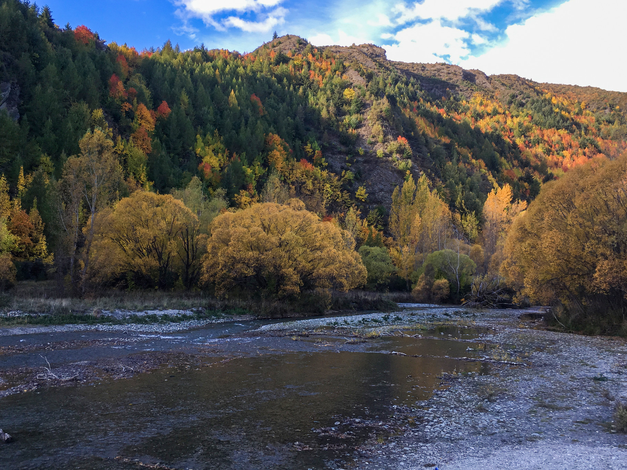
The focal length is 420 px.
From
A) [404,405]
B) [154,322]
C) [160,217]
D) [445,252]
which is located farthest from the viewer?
[445,252]

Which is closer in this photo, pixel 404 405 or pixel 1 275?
pixel 404 405

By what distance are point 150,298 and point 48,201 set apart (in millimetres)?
31246

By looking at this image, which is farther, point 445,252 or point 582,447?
point 445,252

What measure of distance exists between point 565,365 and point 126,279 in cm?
4455

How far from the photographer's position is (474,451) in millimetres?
9249

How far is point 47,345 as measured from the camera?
20.9 meters

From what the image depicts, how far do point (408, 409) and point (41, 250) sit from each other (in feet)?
196

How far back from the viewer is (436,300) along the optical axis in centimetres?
6628

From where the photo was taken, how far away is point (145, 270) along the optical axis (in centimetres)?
4776

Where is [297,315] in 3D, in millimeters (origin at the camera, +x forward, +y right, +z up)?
(44496, -1748, -8615)

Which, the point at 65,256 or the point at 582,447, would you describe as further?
the point at 65,256

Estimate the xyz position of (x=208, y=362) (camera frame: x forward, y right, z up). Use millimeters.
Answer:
(18706, -4776, -5772)

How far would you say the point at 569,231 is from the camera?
31282mm

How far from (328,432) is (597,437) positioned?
21.0ft

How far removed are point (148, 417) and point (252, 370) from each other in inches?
260

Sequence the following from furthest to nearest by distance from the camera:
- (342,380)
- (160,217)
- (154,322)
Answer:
(160,217), (154,322), (342,380)

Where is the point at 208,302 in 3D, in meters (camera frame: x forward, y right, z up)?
(42.03, -10.73, -6.91)

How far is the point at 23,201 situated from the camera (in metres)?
59.6

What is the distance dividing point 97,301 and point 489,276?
53927 millimetres

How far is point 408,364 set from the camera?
19.4 meters

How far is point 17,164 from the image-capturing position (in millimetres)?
65116

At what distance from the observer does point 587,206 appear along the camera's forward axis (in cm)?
3108
